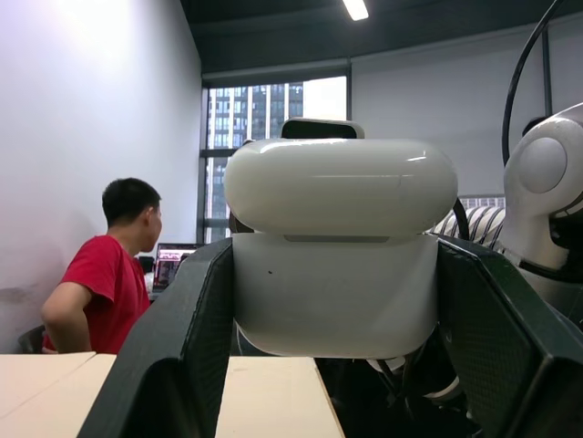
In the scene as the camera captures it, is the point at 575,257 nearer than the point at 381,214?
No

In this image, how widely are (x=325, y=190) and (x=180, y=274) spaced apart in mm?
38

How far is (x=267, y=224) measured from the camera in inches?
3.37

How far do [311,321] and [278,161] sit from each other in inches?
1.57

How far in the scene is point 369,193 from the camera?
0.080 metres

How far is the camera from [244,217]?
0.282 feet

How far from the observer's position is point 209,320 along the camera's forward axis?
0.071 metres

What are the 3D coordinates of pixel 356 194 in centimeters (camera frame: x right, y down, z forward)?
(1.5, -0.7, 8.0)

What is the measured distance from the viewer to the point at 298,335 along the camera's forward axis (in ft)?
0.295

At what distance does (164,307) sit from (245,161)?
0.037 meters

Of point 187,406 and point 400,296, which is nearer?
point 187,406

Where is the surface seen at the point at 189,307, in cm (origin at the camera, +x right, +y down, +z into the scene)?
(-1.8, 1.5, 6.8)

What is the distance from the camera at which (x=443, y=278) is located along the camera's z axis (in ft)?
0.296

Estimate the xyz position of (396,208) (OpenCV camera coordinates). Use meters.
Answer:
(0.024, -0.004, 0.080)

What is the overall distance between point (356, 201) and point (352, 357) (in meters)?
0.039

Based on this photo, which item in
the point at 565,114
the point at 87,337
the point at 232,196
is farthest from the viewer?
the point at 87,337

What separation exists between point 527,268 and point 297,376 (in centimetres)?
44.2

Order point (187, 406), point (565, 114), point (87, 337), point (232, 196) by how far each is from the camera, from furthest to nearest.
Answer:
point (87, 337) → point (565, 114) → point (232, 196) → point (187, 406)

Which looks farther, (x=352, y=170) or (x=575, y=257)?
(x=575, y=257)

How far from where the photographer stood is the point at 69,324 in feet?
2.864

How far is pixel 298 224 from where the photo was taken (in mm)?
85

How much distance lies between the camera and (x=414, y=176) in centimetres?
7.9

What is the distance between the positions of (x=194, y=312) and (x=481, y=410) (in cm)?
6.1
